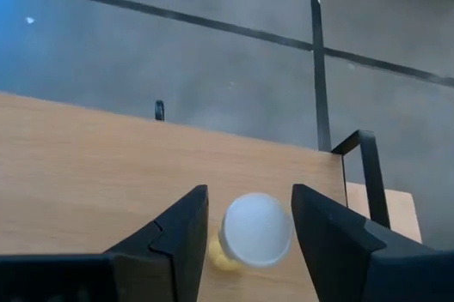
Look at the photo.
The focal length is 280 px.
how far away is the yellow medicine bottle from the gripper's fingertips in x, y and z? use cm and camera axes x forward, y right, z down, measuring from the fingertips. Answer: (-0.9, -0.1, 1.2)
